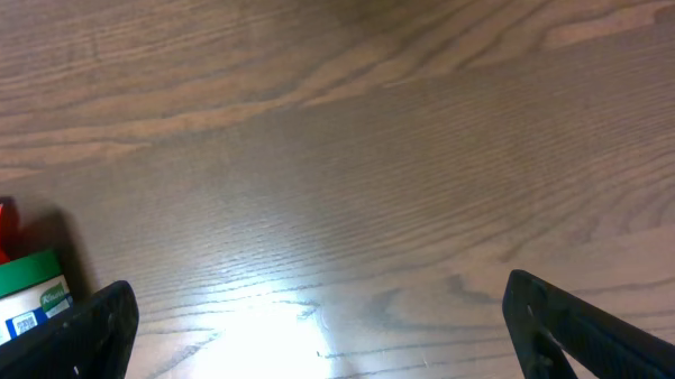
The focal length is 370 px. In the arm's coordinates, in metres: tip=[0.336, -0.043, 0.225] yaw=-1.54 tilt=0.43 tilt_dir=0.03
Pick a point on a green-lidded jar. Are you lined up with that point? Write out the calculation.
Green-lidded jar: at (15, 295)
Where the gripper would land: (313, 215)
Offset right in the picture ≈ -0.227 m
Offset up in the picture ≈ -0.057 m
Picture right, in the arm's axes = (cos(yaw), sin(yaw)) = (cos(-1.54), sin(-1.54)) = (0.031, -1.000)
Picture up, in the arm's axes = (-sin(yaw), cos(yaw)) = (1.000, 0.031)
Move = offset right × picture right + offset up × picture up = -0.227 × (0.031, -1.000) + (-0.057) × (1.000, 0.031) = (-0.064, 0.225) m
Goal = tip + move = (0.336, -0.043) + (-0.064, 0.225) = (0.272, 0.182) m
Distance to move = √((-0.064)² + 0.225²) = 0.234 m
Lined up (within 0.02 m)? 0.234 ≥ 0.02, so no
